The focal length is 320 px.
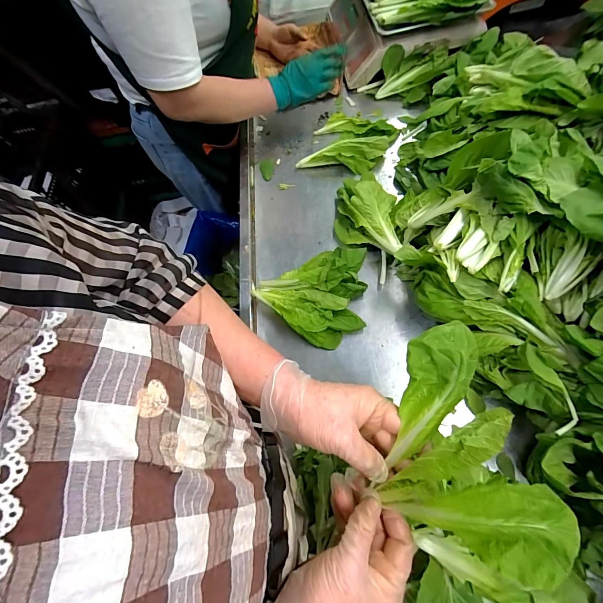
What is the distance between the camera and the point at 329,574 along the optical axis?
275mm

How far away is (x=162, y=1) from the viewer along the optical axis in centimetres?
46.5

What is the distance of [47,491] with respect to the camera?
0.16 metres

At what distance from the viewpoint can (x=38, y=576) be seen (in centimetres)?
14.4

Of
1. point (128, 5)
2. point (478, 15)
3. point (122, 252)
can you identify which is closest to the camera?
point (122, 252)

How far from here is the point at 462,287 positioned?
415mm

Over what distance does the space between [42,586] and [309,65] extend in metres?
0.80

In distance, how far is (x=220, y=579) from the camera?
0.23 m

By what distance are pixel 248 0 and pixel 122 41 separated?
31.1 cm

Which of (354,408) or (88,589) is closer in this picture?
(88,589)

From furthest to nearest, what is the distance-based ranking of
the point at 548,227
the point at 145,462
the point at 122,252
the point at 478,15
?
the point at 478,15 > the point at 548,227 > the point at 122,252 > the point at 145,462

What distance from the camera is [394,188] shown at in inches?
25.30

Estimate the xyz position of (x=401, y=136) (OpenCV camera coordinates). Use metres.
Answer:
(0.218, -0.359, 0.669)

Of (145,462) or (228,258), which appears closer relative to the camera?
(145,462)

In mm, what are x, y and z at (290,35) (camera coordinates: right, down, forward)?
(-28, -709, 810)

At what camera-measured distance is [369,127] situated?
2.196 feet

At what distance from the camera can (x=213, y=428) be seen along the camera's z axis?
24.6cm

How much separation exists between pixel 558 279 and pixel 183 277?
424 millimetres

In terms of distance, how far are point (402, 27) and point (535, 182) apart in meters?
0.53

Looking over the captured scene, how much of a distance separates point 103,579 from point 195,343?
14.6 cm

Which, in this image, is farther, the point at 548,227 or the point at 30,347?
the point at 548,227

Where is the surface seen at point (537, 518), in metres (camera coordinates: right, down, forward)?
(0.180, 0.164, 0.255)

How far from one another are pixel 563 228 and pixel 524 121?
190 millimetres
